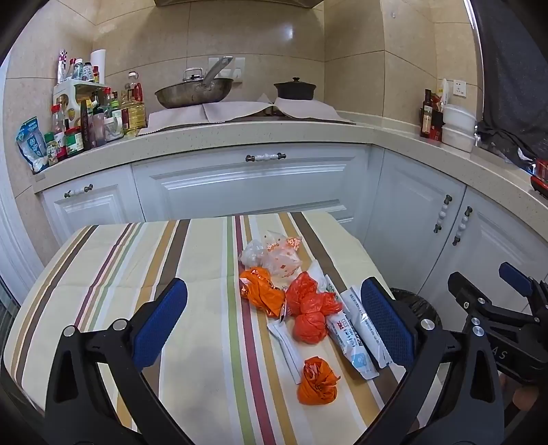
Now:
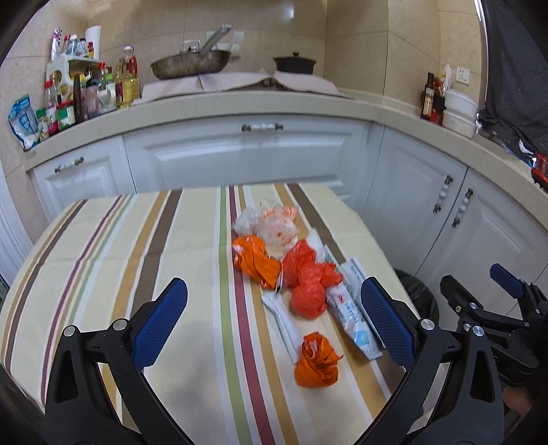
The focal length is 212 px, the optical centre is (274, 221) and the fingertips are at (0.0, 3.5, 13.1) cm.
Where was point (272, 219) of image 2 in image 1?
[276, 252]
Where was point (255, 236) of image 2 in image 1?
[260, 267]
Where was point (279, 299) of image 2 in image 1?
[283, 327]
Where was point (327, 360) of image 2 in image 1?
[326, 381]
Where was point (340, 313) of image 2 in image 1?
[340, 339]
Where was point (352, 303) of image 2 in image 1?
[350, 329]
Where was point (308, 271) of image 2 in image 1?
[309, 301]
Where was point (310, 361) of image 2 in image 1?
[310, 382]
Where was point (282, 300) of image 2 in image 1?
[285, 328]
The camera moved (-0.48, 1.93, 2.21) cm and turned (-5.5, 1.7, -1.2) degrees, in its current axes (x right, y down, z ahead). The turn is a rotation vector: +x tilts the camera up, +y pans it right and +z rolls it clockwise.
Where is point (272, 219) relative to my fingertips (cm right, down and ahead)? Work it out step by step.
Match in image 1: (276, 252)
Lens distortion: small
With the camera's turn undone = (276, 252) rotated by (5.5, -1.7, 1.2) degrees = (269, 231)
Parallax in y = 231 - 219 = 12 px
Pixels from centre = 231 - 221 = 10 px
Depth = (focal length * move down - pixels from centre * move ahead) / parallax = (212 * 1.93 - 10 * 2.21) / 12 = (409.16 - 22.1) / 12 = 387.06 / 12 = 32.3 cm
Right of the camera = (x - centre x) * depth / focal length = (272 - 274) * 32.3 / 212 = -0.3 cm
Down from the camera = (y - centre y) * depth / focal length = (219 - 221) * 32.3 / 212 = -0.3 cm
From the fingertips = (right, down, depth) - fingertips = (-0.3, -0.3, 32.3) - (0.0, 3.5, 13.1) = (-0.3, -3.8, 19.2) cm
Between the fingers? no
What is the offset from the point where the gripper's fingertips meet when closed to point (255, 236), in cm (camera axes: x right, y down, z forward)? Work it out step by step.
Match in image 1: (260, 267)
Lens distortion: too large to triangulate
Depth by eye: about 32.3 cm
Right of the camera = (x - centre x) * depth / focal length = (255 - 274) * 32.3 / 212 = -2.9 cm
Down from the camera = (y - centre y) * depth / focal length = (236 - 221) * 32.3 / 212 = 2.3 cm
From the fingertips = (right, down, depth) - fingertips = (-2.9, 2.3, 32.3) - (0.0, 3.5, 13.1) = (-2.9, -1.2, 19.2) cm
Between the fingers? no
